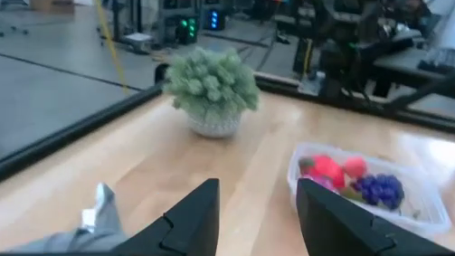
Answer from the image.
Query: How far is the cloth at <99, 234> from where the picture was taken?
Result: around 10in
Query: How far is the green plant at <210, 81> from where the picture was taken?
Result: around 17in
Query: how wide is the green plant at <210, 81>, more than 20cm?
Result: nope
